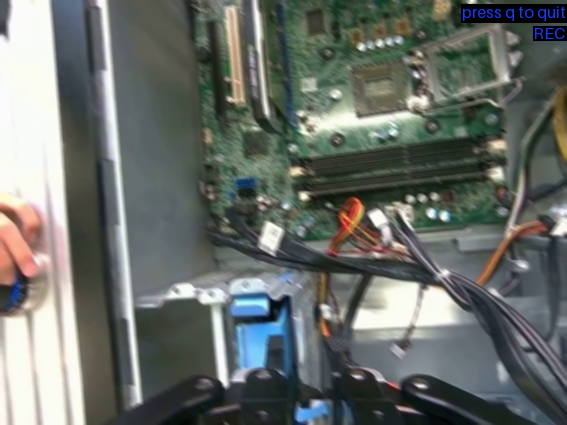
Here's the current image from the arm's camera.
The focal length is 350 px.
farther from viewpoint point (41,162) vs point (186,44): point (41,162)
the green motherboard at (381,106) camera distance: 286 mm
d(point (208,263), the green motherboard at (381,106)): 196 mm
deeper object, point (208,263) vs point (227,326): point (208,263)
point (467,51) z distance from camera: 273 mm
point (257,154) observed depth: 308 mm
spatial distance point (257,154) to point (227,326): 173 mm
